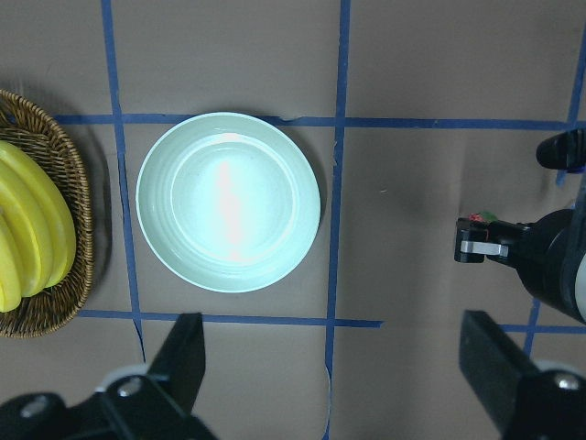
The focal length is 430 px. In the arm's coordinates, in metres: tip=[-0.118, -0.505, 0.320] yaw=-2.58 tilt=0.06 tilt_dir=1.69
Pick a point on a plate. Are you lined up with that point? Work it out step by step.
Plate: at (229, 192)
Going straight down, the gripper lands at: (324, 179)
Error right in the picture ≈ -0.105 m
Error up in the picture ≈ -0.013 m
Picture right, in the arm's axes = (cos(yaw), sin(yaw)) = (cos(-2.58), sin(-2.58)) = (-0.846, -0.533)
Picture up, in the arm's axes = (-sin(yaw), cos(yaw)) = (0.533, -0.846)
Move = error right * picture right + error up * picture up = -0.105 * (-0.846, -0.533) + (-0.013) * (0.533, -0.846) = (0.082, 0.067) m
New position = tip + move = (-0.118, -0.505) + (0.082, 0.067) = (-0.036, -0.438) m
Length of the move = sqrt(0.082^2 + 0.067^2) = 0.106 m
Lined up (within 0.02 m)? 0.106 >= 0.02, so no
